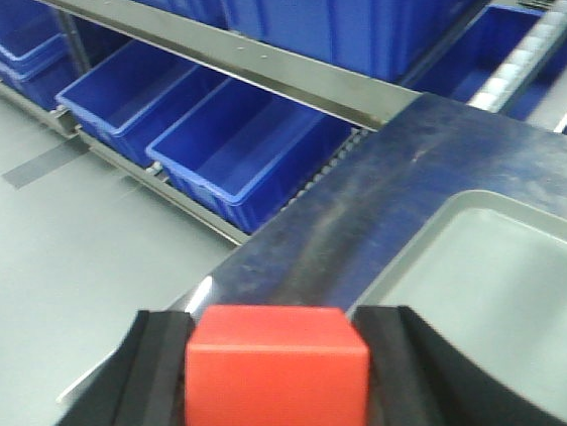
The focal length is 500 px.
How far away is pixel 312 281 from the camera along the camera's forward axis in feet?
1.40

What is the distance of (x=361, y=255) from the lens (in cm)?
42.5

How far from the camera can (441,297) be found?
394 mm

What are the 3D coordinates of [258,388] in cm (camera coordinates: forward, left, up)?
(8.8, 0.4, -3.1)

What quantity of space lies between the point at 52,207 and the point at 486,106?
1.47 m

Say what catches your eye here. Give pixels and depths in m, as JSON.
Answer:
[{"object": "steel table", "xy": [373, 214], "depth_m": 0.445}, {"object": "shallow grey tray", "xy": [504, 275], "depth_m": 0.399}, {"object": "red block", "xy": [277, 387], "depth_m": 0.089}]

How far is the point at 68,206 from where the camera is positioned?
1657mm

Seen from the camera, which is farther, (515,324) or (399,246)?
(399,246)

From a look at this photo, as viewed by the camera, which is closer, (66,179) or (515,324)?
(515,324)

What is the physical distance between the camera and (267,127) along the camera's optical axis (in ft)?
4.72

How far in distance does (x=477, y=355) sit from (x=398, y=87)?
1.079 feet

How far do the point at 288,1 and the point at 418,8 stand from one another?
0.566ft

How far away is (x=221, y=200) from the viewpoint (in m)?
1.14

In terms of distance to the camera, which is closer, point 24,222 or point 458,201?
point 458,201

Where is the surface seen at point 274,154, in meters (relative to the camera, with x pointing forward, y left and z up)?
(1.354, 0.024, 0.158)

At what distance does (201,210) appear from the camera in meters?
1.31

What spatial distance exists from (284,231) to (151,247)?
3.856 feet

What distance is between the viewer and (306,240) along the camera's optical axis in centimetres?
43.8
